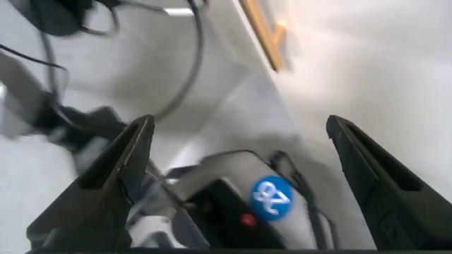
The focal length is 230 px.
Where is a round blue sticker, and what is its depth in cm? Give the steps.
Pixel: (272, 197)
Endpoints: (271, 176), (271, 220)
Span in pixels = 220 − 176 = 44 px
Real span ≈ 9.5 cm
Distance from the camera = focal length × real span ÷ span in pixels = 230 × 9.5 ÷ 44 = 49.7 cm
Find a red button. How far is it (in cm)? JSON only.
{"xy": [247, 218], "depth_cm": 51.3}
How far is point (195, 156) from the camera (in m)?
0.972
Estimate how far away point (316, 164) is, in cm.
75.5
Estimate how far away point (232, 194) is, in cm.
55.7
